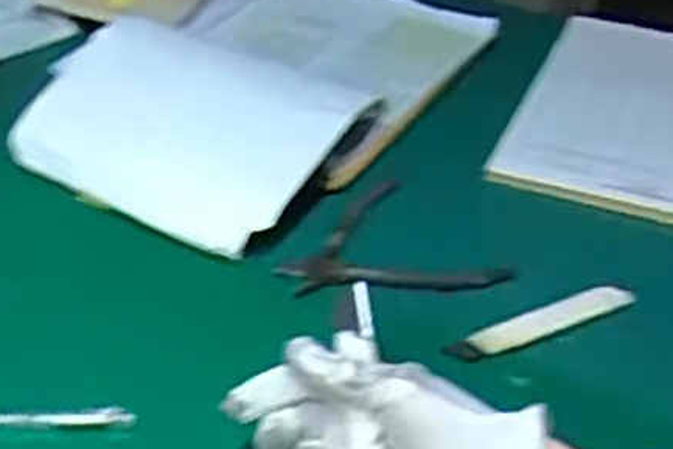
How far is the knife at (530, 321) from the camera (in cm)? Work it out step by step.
Opposite edges: (452, 356), (629, 290)
Actual size across the view ≈ 11.2 cm
Size in pixels = sqrt((629 - 452)^2 + (356 - 290)^2) = 189 px
Focal length ≈ 1050 px
Distance from the camera = focal length * actual size / size in pixels = 1050 * 11.2 / 189 = 62.2 cm
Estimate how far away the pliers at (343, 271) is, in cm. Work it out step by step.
Opposite edges: (279, 276), (503, 268)
Actual size across the view ≈ 14.1 cm
Size in pixels = sqrt((503 - 279)^2 + (276 - 268)^2) = 224 px
Distance from the camera = focal length * actual size / size in pixels = 1050 * 14.1 / 224 = 66.1 cm
